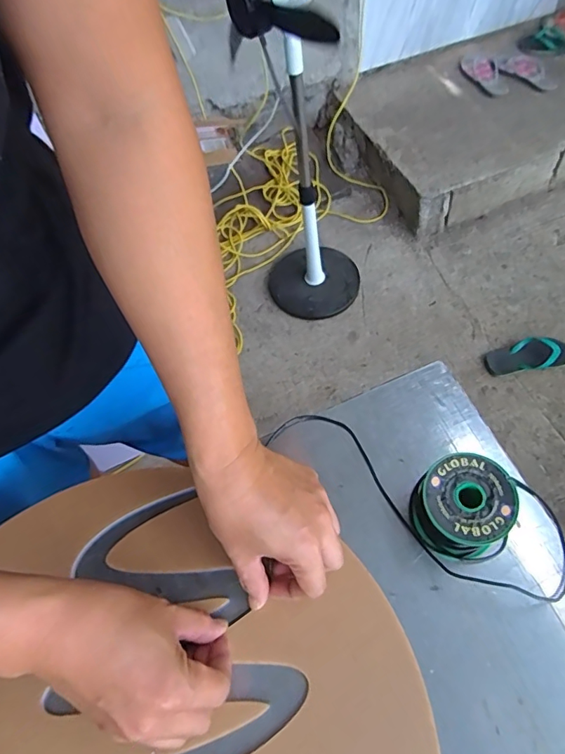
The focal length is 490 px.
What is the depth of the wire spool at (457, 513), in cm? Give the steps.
Edges: (409, 506), (519, 506)
Actual span ≈ 9.0 cm
Apparent span = 519 - 409 = 110 px
Distance from the camera = focal length · actual span / apparent span = 490 · 9.0 / 110 = 40.1 cm
